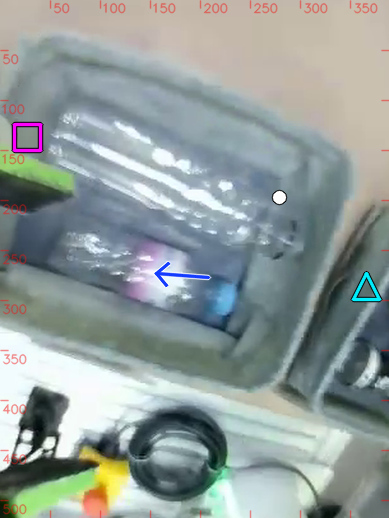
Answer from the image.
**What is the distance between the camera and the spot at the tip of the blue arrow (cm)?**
39.3 centimeters

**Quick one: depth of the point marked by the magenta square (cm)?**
36.3 centimeters

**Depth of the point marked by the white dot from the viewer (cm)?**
43.6 centimeters

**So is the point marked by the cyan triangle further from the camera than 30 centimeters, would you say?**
yep

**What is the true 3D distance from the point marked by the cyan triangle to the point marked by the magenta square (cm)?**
32.8 centimeters

